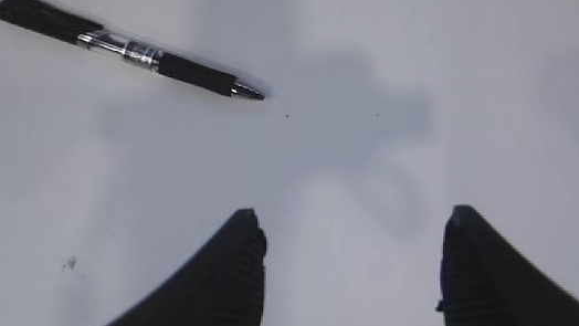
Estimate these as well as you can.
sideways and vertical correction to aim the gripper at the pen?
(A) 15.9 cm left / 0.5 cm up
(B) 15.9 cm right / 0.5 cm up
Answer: A
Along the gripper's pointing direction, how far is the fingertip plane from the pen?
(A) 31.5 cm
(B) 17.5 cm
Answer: B
